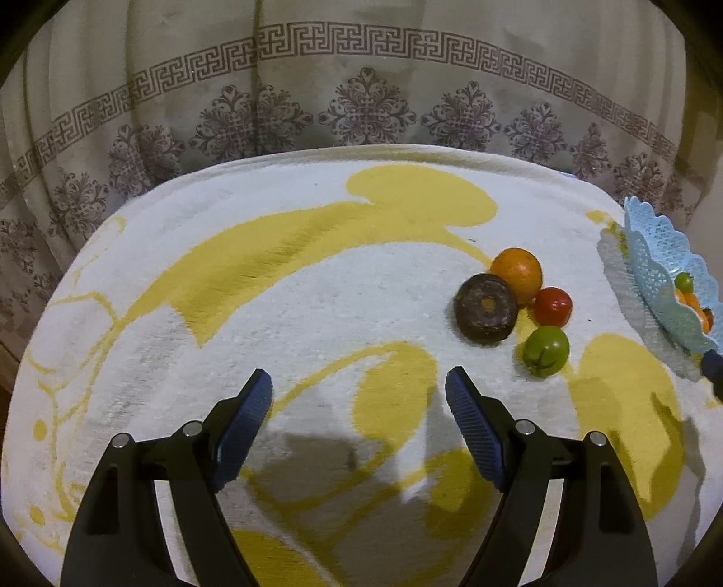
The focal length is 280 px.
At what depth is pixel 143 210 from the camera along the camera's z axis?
238 mm

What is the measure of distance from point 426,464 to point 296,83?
40.1cm

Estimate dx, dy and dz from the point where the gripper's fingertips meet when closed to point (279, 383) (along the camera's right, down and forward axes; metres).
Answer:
(-0.040, 0.008, 0.001)

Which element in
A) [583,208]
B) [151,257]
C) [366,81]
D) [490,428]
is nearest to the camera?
[490,428]

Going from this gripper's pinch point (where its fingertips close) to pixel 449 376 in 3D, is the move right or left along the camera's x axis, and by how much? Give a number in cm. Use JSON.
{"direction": "right", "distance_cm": 3.9}

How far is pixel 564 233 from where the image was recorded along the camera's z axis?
8.60 inches

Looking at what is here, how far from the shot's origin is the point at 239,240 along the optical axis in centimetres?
19.2

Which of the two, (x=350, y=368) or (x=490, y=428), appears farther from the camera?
(x=350, y=368)

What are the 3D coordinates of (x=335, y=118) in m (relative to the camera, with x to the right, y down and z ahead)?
(-0.032, -0.248, 0.327)

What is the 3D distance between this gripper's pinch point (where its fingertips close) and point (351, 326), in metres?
0.031

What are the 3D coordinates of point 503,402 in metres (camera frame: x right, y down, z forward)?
(0.077, 0.055, 0.126)

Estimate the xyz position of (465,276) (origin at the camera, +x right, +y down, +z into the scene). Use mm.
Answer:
(73, -15, 181)

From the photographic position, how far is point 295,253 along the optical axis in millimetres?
188

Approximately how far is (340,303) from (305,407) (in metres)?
0.065

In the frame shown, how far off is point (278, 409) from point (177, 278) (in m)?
0.120

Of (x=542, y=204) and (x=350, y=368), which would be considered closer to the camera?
(x=350, y=368)

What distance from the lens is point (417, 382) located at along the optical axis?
0.135 metres

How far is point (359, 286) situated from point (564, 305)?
0.134 m

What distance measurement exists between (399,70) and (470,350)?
0.365 meters

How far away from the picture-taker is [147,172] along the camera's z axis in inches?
12.48

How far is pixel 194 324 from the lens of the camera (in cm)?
14.5

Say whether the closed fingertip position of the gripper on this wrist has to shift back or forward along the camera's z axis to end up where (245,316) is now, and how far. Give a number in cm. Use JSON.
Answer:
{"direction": "forward", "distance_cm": 2.2}

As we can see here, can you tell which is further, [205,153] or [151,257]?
[205,153]

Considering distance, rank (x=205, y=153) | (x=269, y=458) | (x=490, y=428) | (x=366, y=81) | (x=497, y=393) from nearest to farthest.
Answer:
(x=490, y=428) → (x=269, y=458) → (x=497, y=393) → (x=366, y=81) → (x=205, y=153)

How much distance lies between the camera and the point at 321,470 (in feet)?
0.348

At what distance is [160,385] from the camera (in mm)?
120

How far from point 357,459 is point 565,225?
0.943 ft
